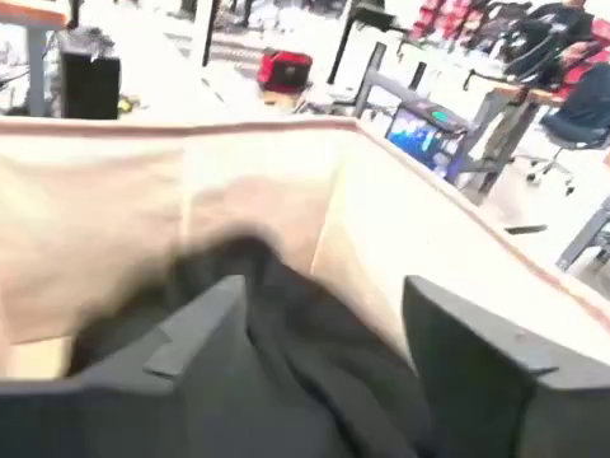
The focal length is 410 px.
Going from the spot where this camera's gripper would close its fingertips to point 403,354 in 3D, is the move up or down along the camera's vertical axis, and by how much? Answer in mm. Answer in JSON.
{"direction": "down", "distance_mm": 75}

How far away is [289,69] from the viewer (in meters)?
3.11

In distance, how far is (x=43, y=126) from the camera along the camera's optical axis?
235mm

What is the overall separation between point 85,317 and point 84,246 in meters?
0.07

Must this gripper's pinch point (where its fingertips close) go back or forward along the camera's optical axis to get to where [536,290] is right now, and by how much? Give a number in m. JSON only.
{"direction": "forward", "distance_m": 0.120}

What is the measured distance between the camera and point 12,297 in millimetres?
274

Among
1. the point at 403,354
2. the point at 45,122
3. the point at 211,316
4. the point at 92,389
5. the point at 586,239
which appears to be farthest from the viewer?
the point at 586,239

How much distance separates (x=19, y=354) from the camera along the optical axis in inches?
11.47

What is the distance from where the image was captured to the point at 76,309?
30.6 cm

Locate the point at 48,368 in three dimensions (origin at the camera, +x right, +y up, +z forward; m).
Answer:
(-0.190, -0.103, 0.294)

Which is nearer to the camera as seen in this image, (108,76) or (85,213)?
(85,213)

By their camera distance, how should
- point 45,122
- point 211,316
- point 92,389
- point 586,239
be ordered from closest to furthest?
point 92,389
point 211,316
point 45,122
point 586,239

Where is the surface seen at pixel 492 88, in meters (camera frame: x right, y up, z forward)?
(1.169, 0.878, 2.622)

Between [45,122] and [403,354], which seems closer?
[45,122]

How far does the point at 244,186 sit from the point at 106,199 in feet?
0.33

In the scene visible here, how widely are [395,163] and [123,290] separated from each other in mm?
234

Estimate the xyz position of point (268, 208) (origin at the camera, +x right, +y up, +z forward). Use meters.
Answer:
(-0.030, 0.017, 0.341)

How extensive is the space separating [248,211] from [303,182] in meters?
0.05

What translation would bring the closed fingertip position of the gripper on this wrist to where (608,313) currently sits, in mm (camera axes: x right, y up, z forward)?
(142, -22, 96)

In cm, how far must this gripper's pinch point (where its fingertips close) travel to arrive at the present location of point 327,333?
21.2

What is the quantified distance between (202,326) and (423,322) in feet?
0.16

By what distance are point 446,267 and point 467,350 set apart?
211 millimetres

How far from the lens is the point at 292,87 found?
3.21m

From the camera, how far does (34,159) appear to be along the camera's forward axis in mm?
237

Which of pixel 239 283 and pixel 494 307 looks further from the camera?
pixel 494 307

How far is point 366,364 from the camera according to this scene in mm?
291

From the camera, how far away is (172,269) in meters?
0.33
